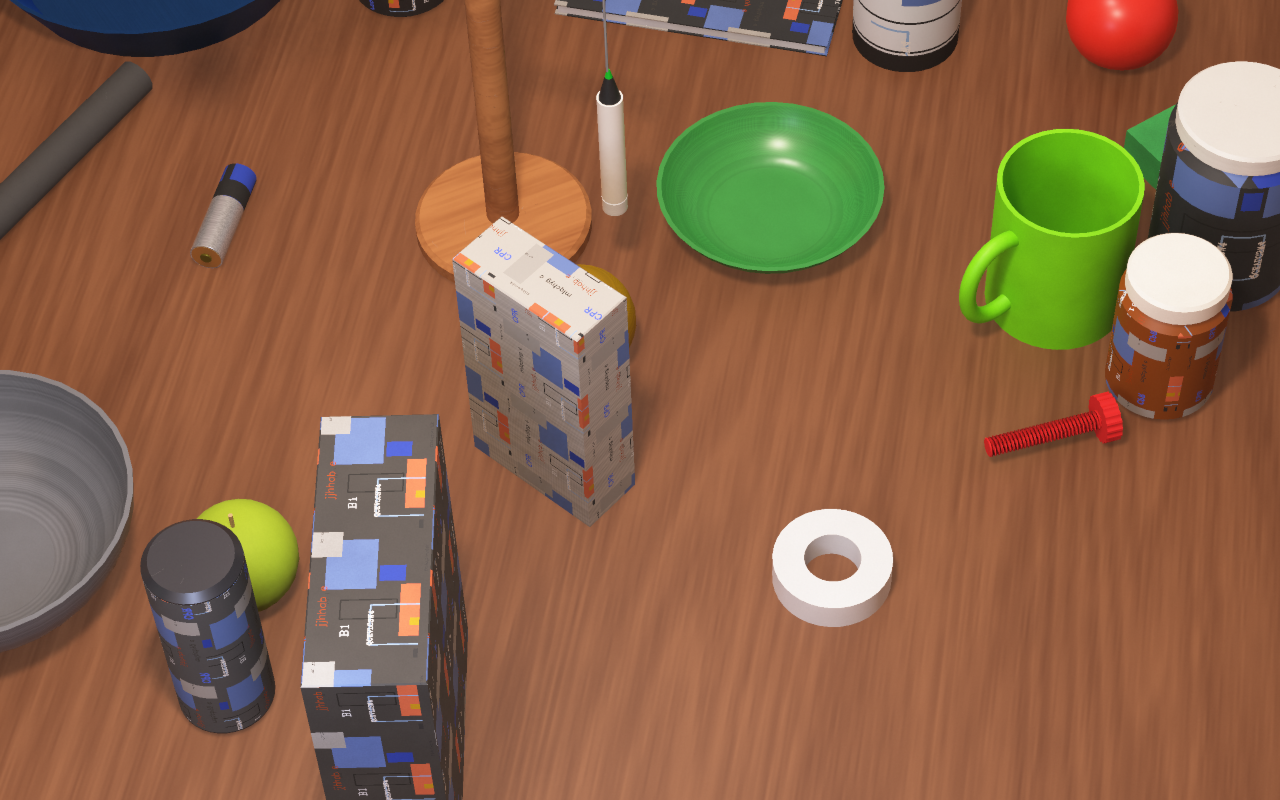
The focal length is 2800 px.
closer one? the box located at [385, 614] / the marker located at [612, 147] the box
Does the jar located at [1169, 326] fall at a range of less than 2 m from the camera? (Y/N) Y
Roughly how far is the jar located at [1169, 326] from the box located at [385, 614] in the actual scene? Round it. approximately 0.5 m
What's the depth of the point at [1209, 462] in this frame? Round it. approximately 1.6 m
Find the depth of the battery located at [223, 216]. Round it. approximately 1.7 m
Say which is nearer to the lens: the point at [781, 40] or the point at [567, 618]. the point at [567, 618]
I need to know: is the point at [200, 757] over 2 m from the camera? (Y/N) N
